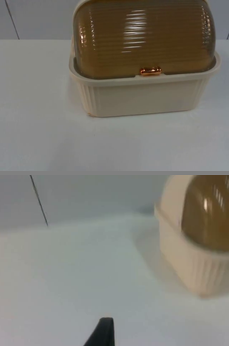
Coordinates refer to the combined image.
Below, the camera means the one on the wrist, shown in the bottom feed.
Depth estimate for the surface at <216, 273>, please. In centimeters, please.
45.7 cm.
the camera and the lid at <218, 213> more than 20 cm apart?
Yes.
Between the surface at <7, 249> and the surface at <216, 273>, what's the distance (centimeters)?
50.6 cm.
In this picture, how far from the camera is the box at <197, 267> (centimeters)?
47.0 cm.
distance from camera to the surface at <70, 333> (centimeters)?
46.3 cm.
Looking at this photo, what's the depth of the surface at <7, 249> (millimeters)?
672 mm.
